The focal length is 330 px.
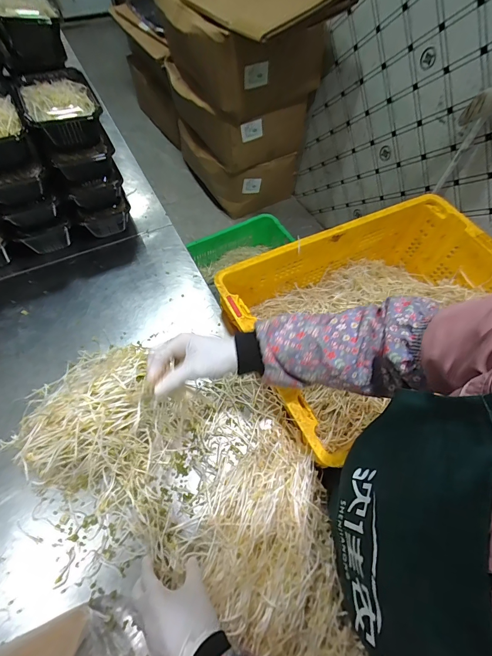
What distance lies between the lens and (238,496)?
493 mm

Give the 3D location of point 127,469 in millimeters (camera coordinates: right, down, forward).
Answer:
(-186, 221, 511)

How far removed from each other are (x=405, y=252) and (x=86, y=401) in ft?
2.848

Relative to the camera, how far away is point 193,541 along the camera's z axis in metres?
0.468

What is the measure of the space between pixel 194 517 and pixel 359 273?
2.165 ft

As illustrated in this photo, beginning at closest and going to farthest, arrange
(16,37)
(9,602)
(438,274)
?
1. (9,602)
2. (16,37)
3. (438,274)

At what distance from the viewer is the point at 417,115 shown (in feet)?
3.963

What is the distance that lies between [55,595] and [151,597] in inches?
6.54

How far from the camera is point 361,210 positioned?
5.387 ft

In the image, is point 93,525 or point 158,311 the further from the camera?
point 158,311

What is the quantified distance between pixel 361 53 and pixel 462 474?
1.553 meters

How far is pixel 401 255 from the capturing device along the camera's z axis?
0.935m

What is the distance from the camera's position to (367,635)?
0.941 ft

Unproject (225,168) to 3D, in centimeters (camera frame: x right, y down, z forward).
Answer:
(-10.3, -79.4, 162.4)

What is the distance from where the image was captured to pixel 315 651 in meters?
0.402

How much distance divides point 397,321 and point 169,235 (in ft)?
1.848

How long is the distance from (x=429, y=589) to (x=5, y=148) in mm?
773

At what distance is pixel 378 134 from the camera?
4.427 ft

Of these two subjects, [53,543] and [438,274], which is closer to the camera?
[53,543]

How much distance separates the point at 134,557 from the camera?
18.30 inches

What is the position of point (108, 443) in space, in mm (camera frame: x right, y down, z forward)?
(-212, 179, 507)

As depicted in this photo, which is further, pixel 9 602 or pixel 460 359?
pixel 9 602

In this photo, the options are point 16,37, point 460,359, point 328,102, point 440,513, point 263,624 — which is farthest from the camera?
point 328,102
